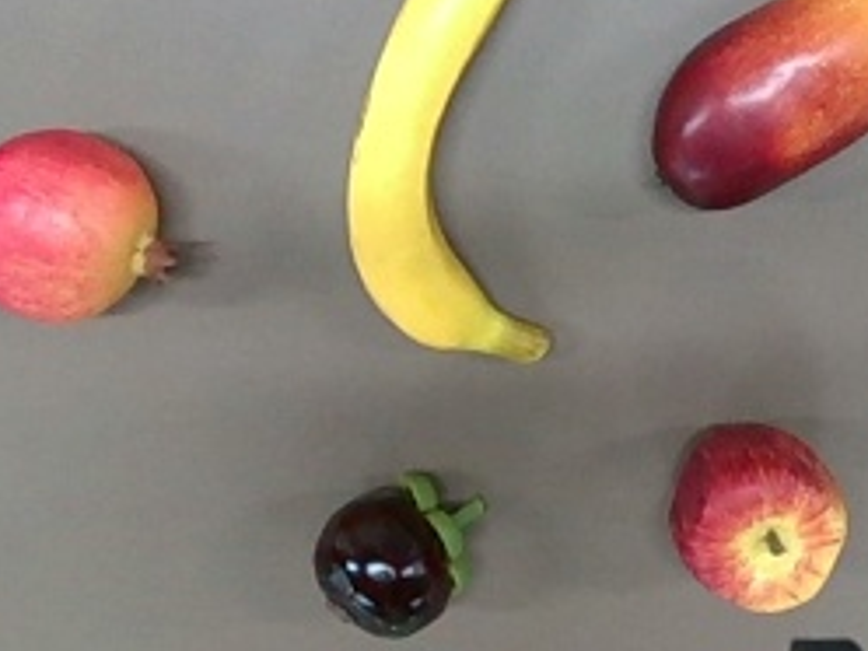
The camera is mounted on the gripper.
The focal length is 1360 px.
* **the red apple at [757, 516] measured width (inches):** 3
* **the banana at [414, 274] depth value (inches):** 22
